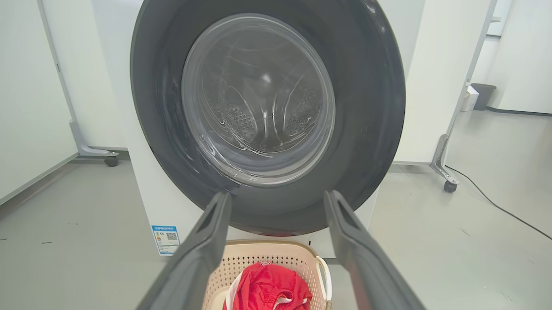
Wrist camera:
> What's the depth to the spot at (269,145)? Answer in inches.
22 inches
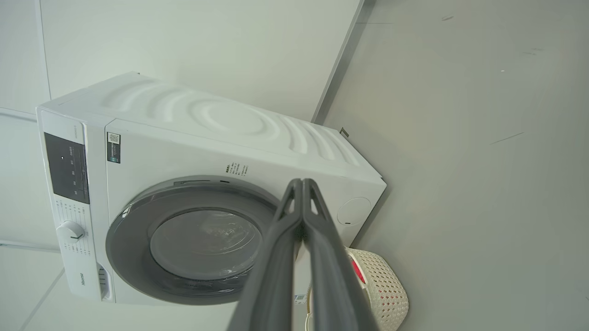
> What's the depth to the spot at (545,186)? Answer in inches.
13 inches
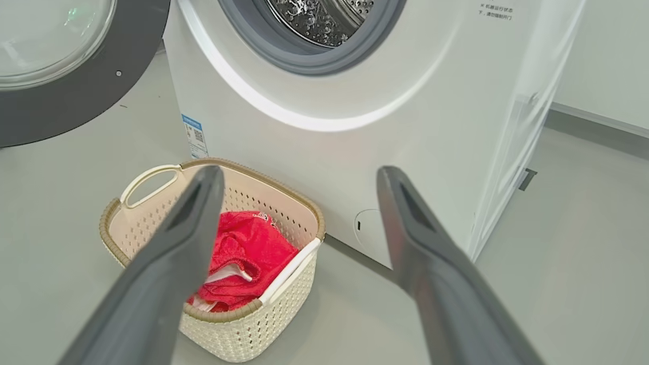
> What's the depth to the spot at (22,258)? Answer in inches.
24 inches
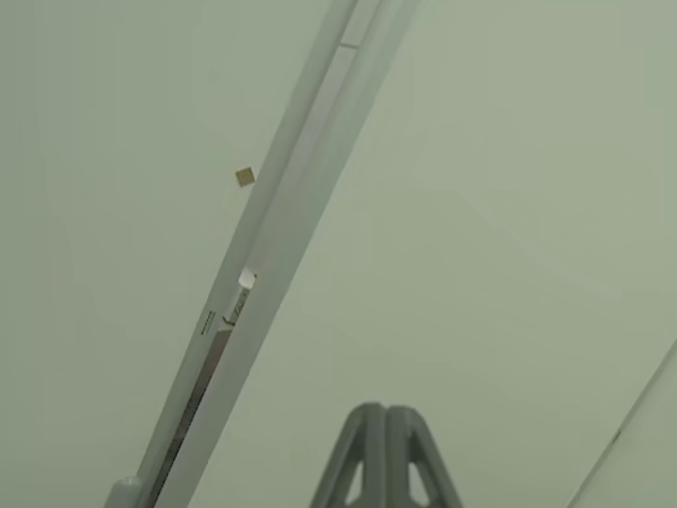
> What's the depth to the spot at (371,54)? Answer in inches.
28 inches
